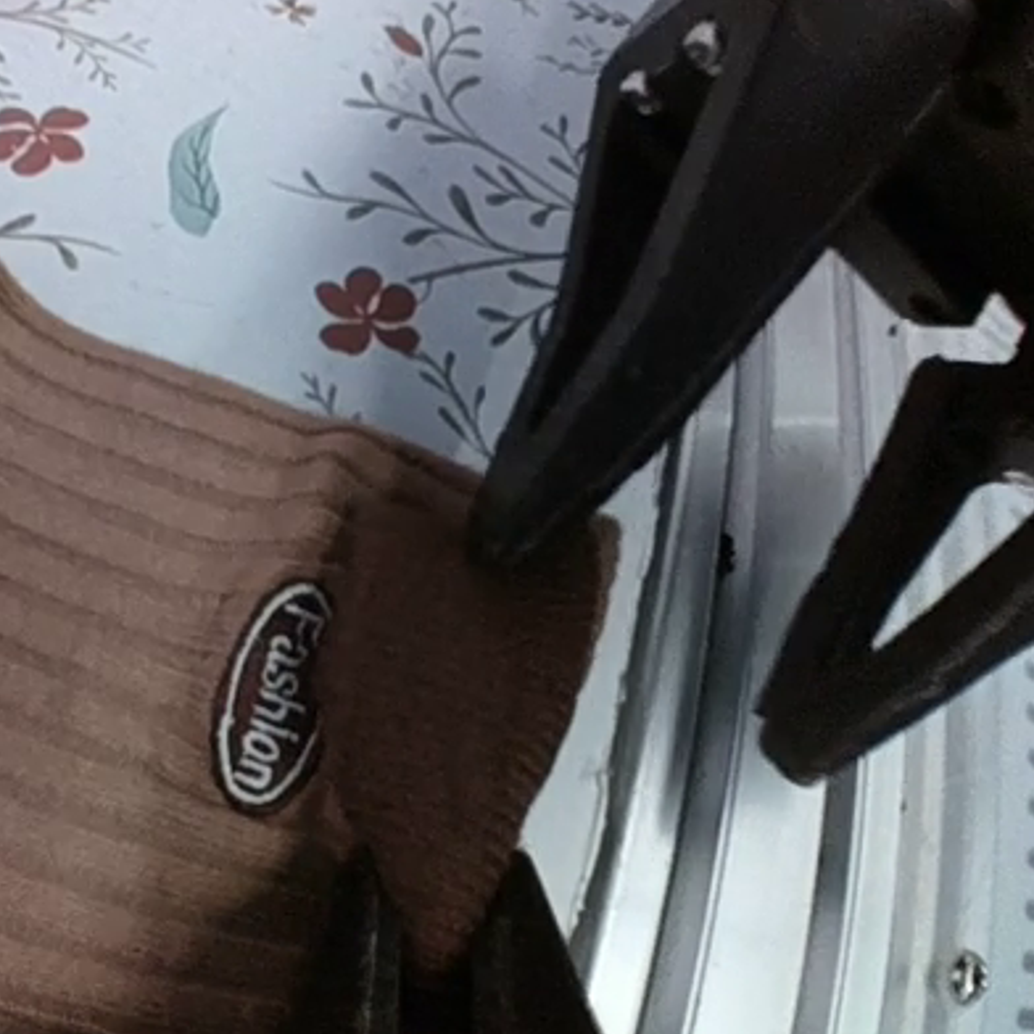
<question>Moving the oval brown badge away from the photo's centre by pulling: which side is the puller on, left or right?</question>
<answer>Left.</answer>
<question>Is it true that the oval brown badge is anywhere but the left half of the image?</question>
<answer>No.</answer>
